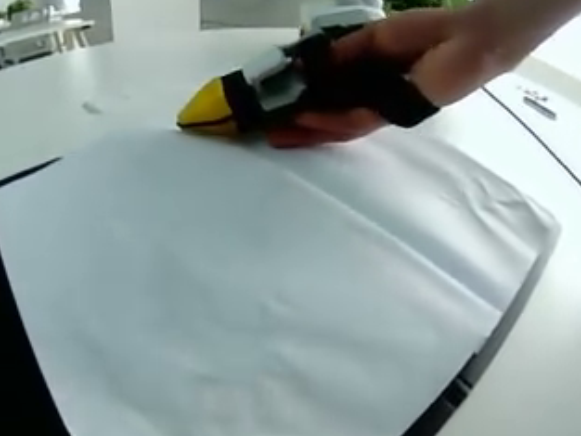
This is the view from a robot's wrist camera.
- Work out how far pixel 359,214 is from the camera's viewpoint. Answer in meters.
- Looks like 0.237 meters.
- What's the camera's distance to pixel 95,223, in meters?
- About 0.209 meters.
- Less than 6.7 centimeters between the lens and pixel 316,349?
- no
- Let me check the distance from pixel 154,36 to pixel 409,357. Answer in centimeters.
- Around 103.9 centimeters.
